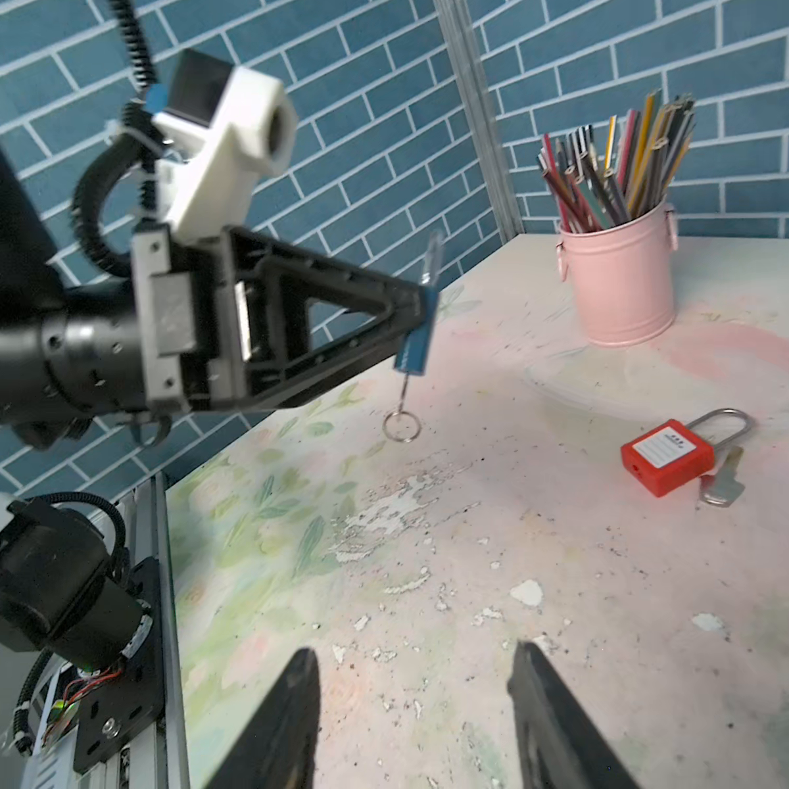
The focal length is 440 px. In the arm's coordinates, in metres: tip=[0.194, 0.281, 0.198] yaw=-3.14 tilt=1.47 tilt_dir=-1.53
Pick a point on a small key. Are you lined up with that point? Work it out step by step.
Small key: pixel (720, 488)
Where the gripper would land if it went straight down: below the picture
Offset right in the picture ~ 0.155 m
Offset up in the picture ~ 0.171 m
Picture right, in the arm's axes = (cos(yaw), sin(yaw)) = (cos(-3.14), sin(-3.14)) = (-1.000, -0.002)
Picture up, in the arm's axes = (-sin(yaw), cos(yaw)) = (0.002, -1.000)
Move = offset right * picture right + offset up * picture up = 0.155 * (-1.000, -0.002) + 0.171 * (0.002, -1.000) = (-0.155, -0.171) m
Target = tip + move = (0.194, 0.281) + (-0.155, -0.171) = (0.039, 0.110) m
Distance to move = sqrt((-0.155)**2 + (-0.171)**2) = 0.231 m
Lined up (within 0.02 m)? 0.231 >= 0.02, so no
